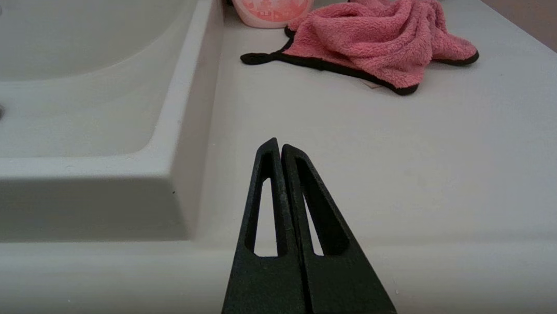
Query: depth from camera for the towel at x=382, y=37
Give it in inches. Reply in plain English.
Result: The camera is separated from the towel at x=382, y=37 by 12.2 inches.
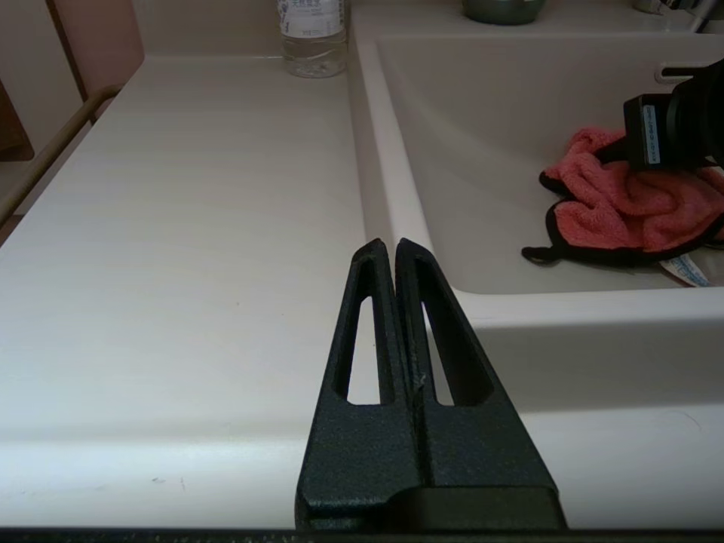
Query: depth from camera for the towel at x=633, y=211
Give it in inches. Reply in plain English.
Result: The camera is separated from the towel at x=633, y=211 by 14.4 inches.
